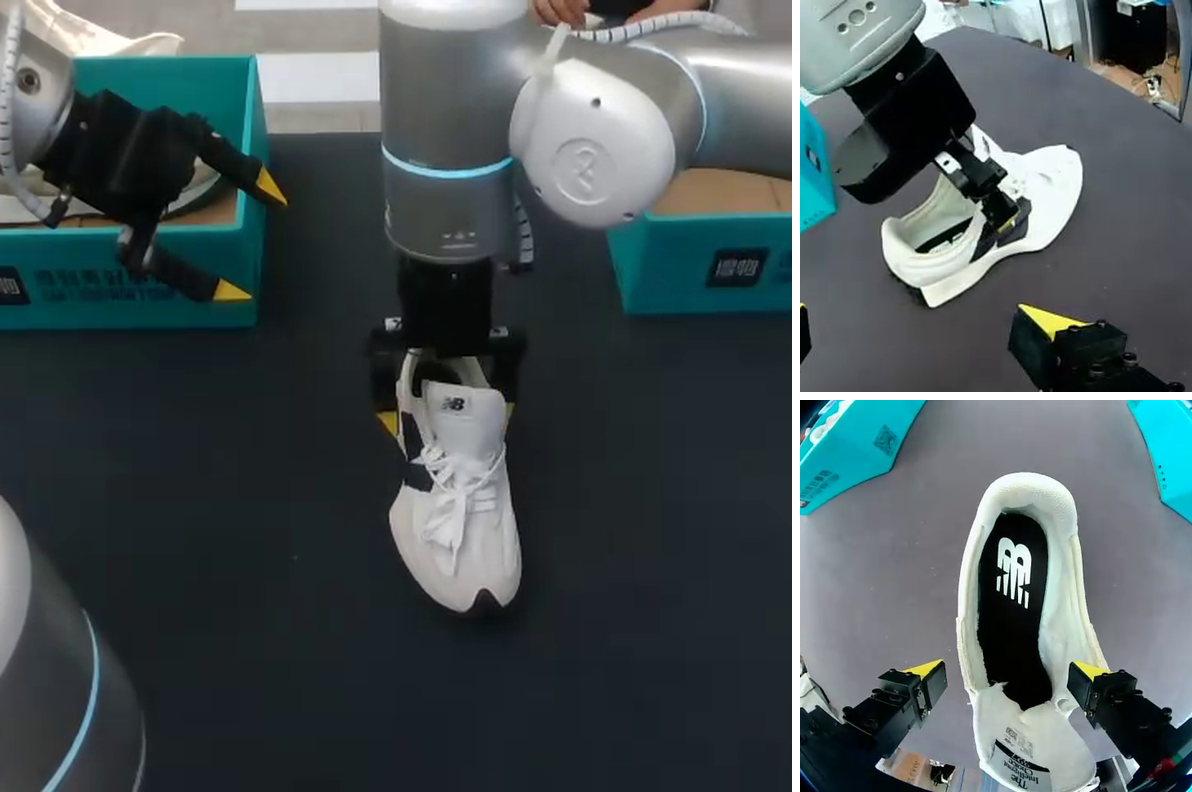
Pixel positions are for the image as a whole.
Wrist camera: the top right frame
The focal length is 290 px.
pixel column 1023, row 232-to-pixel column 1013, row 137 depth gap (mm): 174
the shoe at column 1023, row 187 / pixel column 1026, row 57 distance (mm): 525
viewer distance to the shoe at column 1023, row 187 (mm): 332
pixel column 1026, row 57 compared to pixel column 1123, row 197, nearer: pixel column 1123, row 197
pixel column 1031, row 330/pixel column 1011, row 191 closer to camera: pixel column 1031, row 330
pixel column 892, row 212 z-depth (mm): 446
